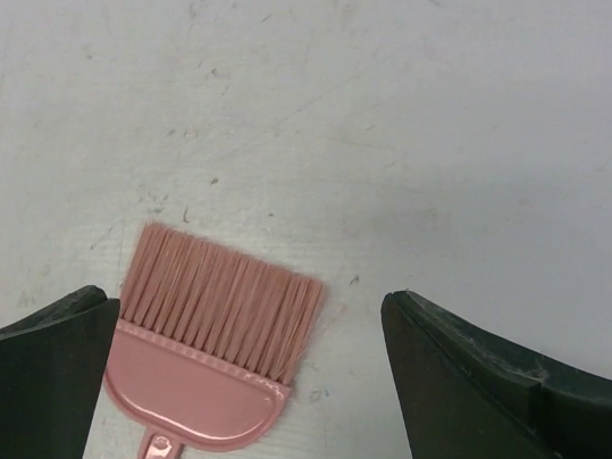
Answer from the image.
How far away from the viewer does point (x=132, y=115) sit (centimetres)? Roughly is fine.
32 cm

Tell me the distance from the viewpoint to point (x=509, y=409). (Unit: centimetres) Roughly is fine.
8 cm

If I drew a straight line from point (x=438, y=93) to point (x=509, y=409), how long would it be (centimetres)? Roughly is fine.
26 cm

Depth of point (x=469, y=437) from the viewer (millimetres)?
94 mm

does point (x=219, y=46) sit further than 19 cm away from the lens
yes

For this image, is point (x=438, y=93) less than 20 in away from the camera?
yes

